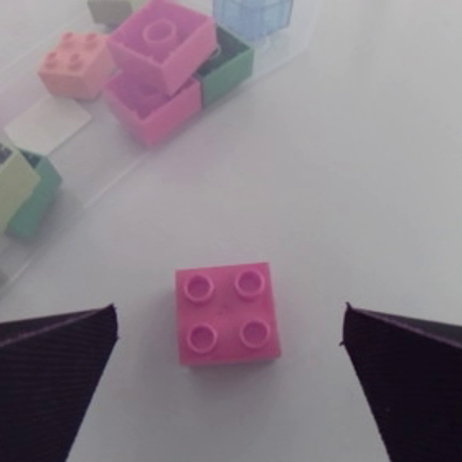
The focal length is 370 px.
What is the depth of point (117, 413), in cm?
11.9
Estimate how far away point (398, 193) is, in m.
0.15
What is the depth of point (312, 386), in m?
0.12
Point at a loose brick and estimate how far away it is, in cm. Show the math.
Pixel: (223, 314)
Endpoints: (176, 318), (275, 311)
Size in the image = sqrt((275 - 176)^2 + (318 - 311)^2) = 99 px
True size ≈ 3.1 cm
Depth = focal length * true size / size in the image = 370 * 3.1 / 99 = 11.6 cm
